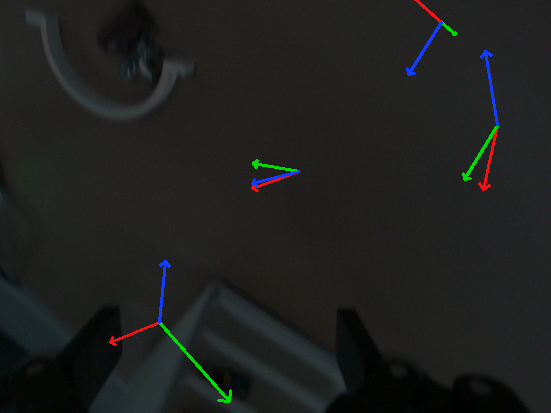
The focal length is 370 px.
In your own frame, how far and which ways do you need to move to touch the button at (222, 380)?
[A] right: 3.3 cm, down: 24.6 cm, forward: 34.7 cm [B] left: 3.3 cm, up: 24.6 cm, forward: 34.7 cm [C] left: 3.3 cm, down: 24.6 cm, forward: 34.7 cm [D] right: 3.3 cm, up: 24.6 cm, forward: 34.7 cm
C
